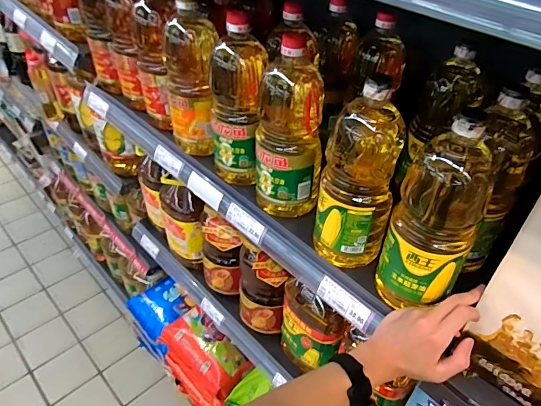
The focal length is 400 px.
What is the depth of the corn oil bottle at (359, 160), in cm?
56.3
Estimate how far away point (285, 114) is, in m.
0.597
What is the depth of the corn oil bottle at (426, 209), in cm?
50.6
